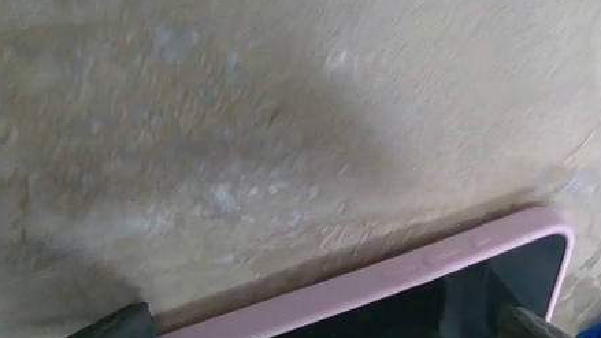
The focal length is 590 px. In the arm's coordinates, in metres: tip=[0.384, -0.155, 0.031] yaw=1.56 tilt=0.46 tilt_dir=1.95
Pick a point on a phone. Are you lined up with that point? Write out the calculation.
Phone: at (321, 337)
Where the gripper would land: (297, 266)
Error right in the image: about 0.002 m
Error up in the image: about -0.020 m
Image right, in the arm's axes = (cos(yaw), sin(yaw)) = (cos(1.56), sin(1.56)) = (0.011, 1.000)
Image up, in the arm's axes = (-sin(yaw), cos(yaw)) = (-1.000, 0.011)
Move = error right * image right + error up * image up = 0.002 * (0.011, 1.000) + (-0.020) * (-1.000, 0.011) = (0.020, 0.002) m
Goal = tip + move = (0.384, -0.155) + (0.020, 0.002) = (0.404, -0.153) m
Length of the move = sqrt(0.020^2 + 0.002^2) = 0.02010 m
Lined up (within 0.02 m)? 0.02010 >= 0.02, so no
